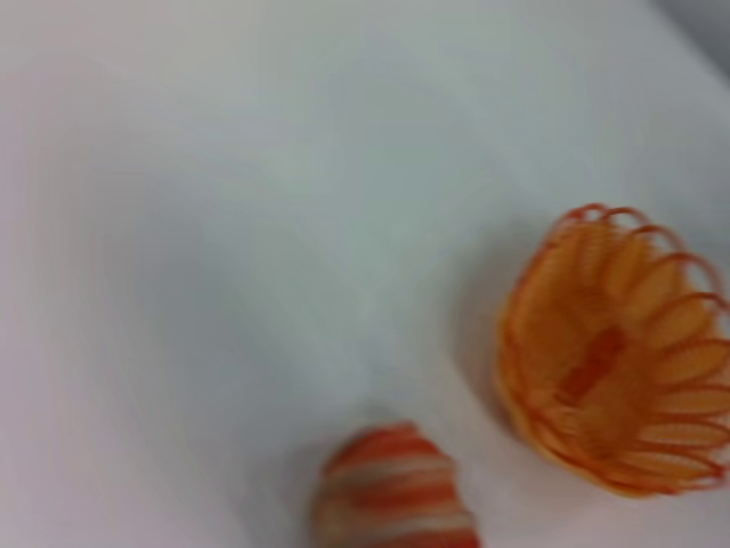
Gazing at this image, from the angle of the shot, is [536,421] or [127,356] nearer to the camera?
[127,356]

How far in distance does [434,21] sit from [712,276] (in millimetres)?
266

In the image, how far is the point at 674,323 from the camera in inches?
15.52

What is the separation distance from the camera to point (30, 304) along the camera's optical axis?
0.836 ft

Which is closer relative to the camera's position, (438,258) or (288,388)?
(288,388)

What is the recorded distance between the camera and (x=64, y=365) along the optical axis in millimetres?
250

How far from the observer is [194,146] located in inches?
12.97

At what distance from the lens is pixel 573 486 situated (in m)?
0.34

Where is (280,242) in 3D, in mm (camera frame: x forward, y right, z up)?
(325, -36, 16)

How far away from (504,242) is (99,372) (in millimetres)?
240

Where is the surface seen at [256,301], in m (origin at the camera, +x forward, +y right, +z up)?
(0.302, -0.044, -0.011)

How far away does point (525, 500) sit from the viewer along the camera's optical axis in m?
0.32

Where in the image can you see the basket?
(616, 354)

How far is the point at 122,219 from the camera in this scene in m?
0.29

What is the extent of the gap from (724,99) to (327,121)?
47.8cm

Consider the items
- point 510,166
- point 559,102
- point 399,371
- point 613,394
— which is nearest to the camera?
point 399,371

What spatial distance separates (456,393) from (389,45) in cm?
24.0

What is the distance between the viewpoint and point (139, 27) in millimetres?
352

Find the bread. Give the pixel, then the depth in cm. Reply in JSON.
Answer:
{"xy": [394, 497], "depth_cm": 23.7}
